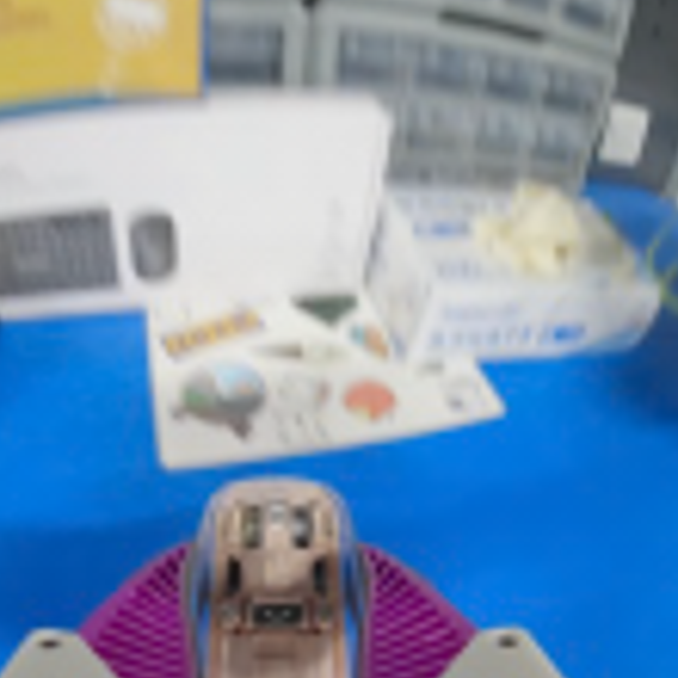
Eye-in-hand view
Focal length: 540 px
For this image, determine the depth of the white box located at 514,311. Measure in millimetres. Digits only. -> 343
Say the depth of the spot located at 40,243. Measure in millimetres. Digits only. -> 302
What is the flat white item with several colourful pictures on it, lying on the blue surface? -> a sheet of stickers or pictures
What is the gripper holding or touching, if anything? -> nothing visible
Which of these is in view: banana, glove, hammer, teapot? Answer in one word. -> glove
